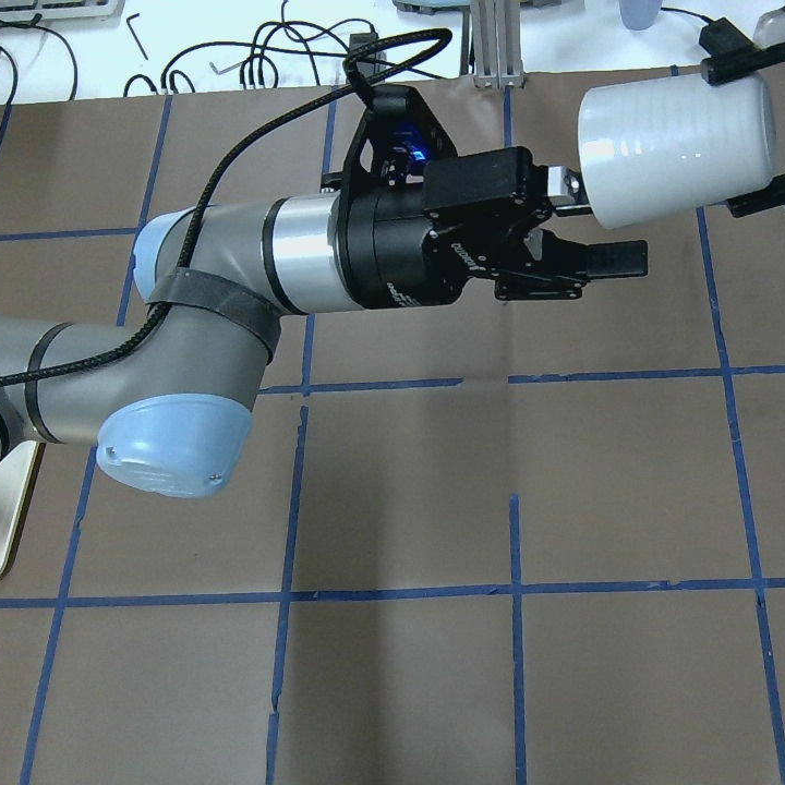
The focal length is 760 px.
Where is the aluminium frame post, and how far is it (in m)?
(497, 29), 0.979 m
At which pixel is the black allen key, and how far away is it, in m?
(129, 21), 1.290 m
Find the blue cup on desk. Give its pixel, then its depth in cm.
(638, 15), 119.0 cm
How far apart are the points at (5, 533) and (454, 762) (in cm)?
54.6
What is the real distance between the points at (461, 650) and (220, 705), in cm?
24.4
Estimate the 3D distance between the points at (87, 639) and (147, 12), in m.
1.049
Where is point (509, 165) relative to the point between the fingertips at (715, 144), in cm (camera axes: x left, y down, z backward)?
10.2, 0.8, -0.8
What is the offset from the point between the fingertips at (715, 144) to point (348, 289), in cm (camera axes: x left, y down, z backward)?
19.8, 6.0, -8.8
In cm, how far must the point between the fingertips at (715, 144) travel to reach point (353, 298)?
22.6
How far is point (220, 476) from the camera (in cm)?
44.3
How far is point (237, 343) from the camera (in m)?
0.456
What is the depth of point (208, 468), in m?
0.432
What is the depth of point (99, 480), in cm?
86.3
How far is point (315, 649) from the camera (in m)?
0.770
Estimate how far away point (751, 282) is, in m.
0.919
